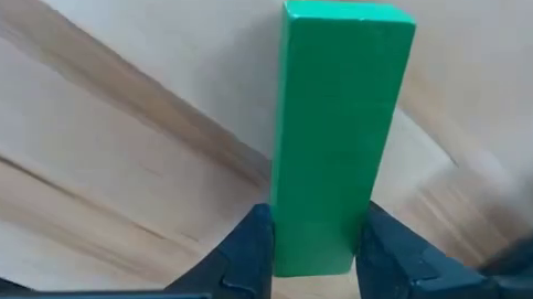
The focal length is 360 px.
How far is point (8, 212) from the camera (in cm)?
11.0
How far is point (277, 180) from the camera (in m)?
0.085
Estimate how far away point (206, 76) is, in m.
0.091
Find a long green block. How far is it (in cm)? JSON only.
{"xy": [347, 39], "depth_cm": 6.8}
